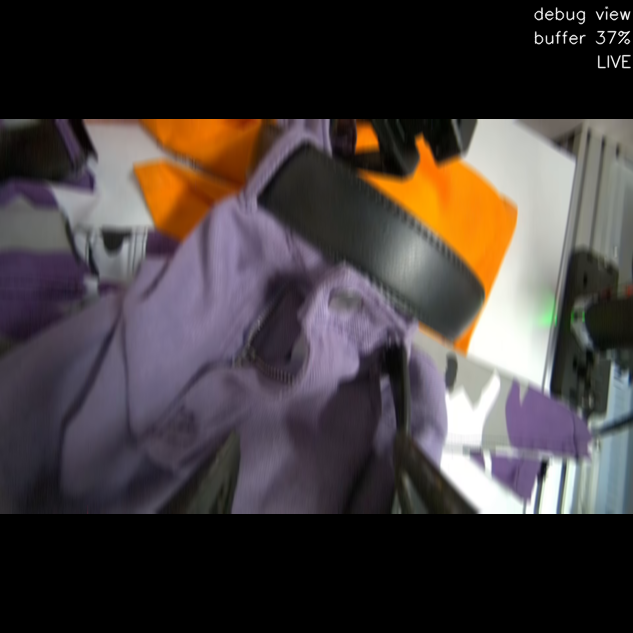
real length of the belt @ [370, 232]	99 millimetres.
